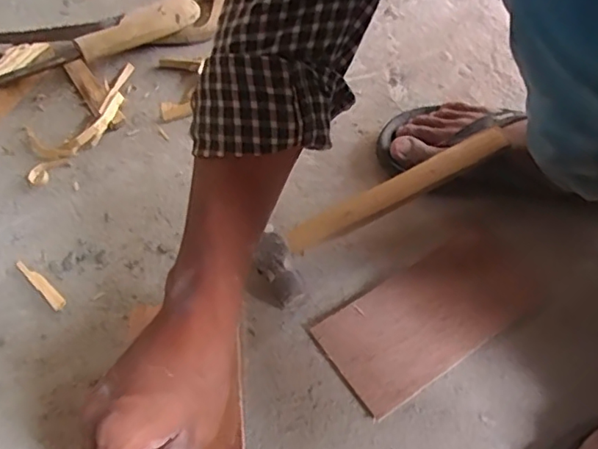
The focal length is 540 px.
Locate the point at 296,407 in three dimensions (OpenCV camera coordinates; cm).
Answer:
(-0.2, 14.7, 43.1)

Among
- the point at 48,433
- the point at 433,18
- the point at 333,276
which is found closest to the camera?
the point at 48,433

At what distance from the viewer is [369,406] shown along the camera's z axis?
1.405 ft

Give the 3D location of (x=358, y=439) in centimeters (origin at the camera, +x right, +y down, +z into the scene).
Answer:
(4.6, 16.7, 41.7)

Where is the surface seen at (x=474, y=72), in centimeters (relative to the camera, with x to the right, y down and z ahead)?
(21.2, -18.3, 66.5)

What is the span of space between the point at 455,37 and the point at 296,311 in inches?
17.33

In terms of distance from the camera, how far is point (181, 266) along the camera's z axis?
34.9 centimetres

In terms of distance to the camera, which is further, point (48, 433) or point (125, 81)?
point (125, 81)

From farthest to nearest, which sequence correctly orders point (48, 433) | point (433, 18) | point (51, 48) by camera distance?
point (433, 18) > point (51, 48) > point (48, 433)

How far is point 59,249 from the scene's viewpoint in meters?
0.51

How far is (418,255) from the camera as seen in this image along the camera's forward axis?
20.11 inches

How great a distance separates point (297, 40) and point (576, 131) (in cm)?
22.5

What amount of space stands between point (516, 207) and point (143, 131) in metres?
0.40

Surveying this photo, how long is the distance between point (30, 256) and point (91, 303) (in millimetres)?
84

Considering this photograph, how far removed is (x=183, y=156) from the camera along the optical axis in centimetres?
58.6

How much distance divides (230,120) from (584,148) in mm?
278

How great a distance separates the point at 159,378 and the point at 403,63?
499 mm

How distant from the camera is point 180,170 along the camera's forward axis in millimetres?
575

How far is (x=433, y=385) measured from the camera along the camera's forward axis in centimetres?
44.2

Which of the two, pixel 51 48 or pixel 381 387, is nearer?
pixel 381 387

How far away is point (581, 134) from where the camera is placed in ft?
1.33

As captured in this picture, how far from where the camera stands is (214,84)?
33.4cm

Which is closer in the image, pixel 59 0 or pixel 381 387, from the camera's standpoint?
pixel 381 387
